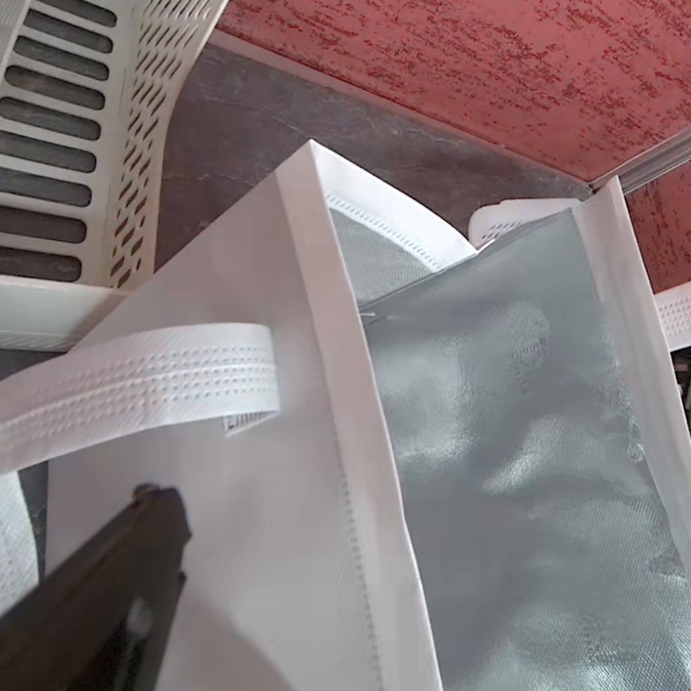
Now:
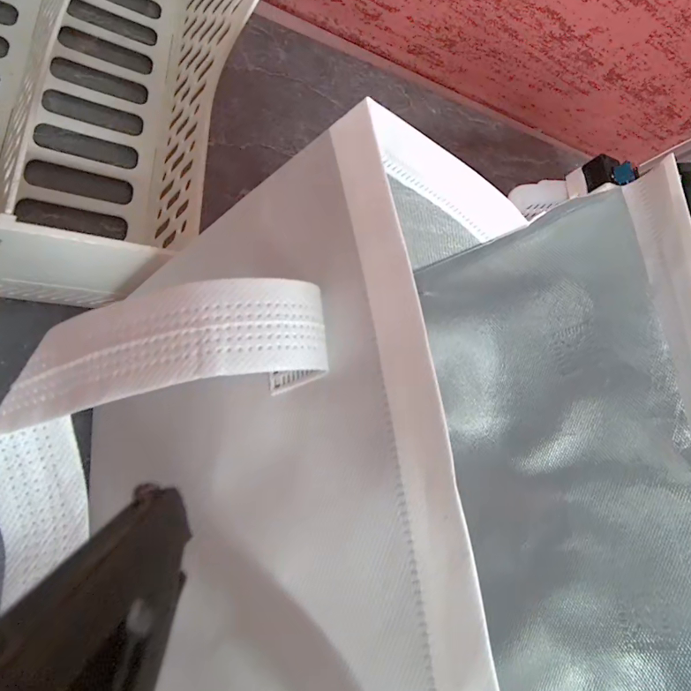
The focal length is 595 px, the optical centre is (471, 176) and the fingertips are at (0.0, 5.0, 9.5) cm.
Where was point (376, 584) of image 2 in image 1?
[331, 620]
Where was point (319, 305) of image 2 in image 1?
[269, 346]
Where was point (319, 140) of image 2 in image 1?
[272, 176]
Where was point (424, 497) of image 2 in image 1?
[375, 530]
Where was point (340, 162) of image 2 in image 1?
[286, 204]
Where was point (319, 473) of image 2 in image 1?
[274, 512]
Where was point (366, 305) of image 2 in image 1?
[316, 345]
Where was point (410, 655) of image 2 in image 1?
[365, 689]
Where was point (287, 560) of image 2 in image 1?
[243, 602]
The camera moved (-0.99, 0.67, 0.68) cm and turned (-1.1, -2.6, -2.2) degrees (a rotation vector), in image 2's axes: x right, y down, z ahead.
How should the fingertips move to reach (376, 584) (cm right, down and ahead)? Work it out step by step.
In image 1: (331, 620)
Lens distortion: small
Without the rotation = (331, 620) rotated by (1.1, 2.6, 2.2) degrees = (345, 593)
Shift in x = 345 - 376 = -31 px
Pixels from centre = 345 - 471 = -126 px
Depth = (focal length · move right - pixels from centre · move ahead) / shift = (595 · (-0.99) - (-126) · 0.68) / (-31) = (-589.05 - (-85.68)) / (-31) = -503.37 / (-31) = 16.2 cm
Right of the camera ≈ -2.6 cm
Down from the camera ≈ 10.4 cm
From the fingertips = (right, down, depth) - fingertips = (-2.6, 10.4, 16.2) - (0.0, 5.0, 9.5) = (-2.6, 5.4, 6.7) cm
Between the fingers? no
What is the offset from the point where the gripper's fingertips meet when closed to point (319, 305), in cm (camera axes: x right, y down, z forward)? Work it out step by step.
In image 1: (269, 346)
Lens distortion: small
Without the rotation = (269, 346) rotated by (1.1, 2.6, 2.2) degrees = (294, 324)
Shift in x = 294 - 319 = -25 px
Pixels from centre = 294 - 471 = -177 px
Depth = (focal length · move right - pixels from centre · move ahead) / shift = (595 · (-0.99) - (-177) · 0.68) / (-25) = (-589.05 - (-120.36)) / (-25) = -468.69 / (-25) = 18.7 cm
Right of the camera ≈ -4.8 cm
Down from the camera ≈ 3.8 cm
From the fingertips = (right, down, depth) - fingertips = (-4.8, 3.8, 18.7) - (0.0, 5.0, 9.5) = (-4.8, -1.2, 9.2) cm
Between the fingers? no
